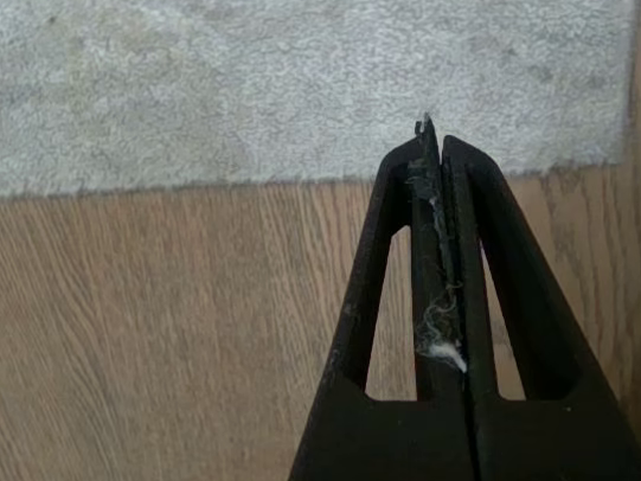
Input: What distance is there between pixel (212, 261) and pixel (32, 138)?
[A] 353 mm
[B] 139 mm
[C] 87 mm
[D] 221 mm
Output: B
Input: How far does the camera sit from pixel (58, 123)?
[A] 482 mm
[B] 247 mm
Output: A
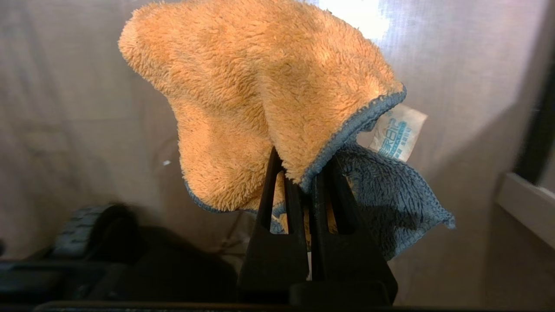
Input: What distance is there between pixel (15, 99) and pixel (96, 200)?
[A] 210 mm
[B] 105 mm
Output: A
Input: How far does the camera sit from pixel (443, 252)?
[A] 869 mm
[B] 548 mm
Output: B
